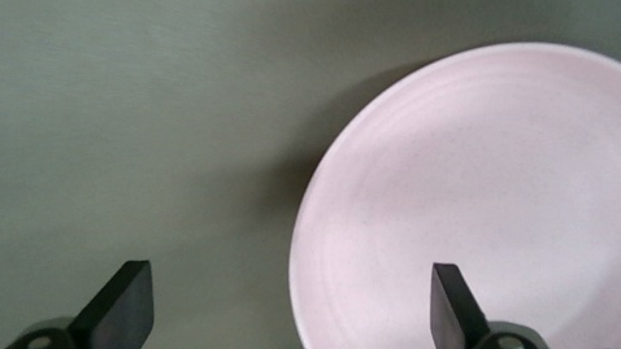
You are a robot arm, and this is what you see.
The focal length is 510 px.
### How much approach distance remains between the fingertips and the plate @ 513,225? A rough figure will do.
Approx. 3 inches

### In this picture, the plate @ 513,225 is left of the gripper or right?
Right

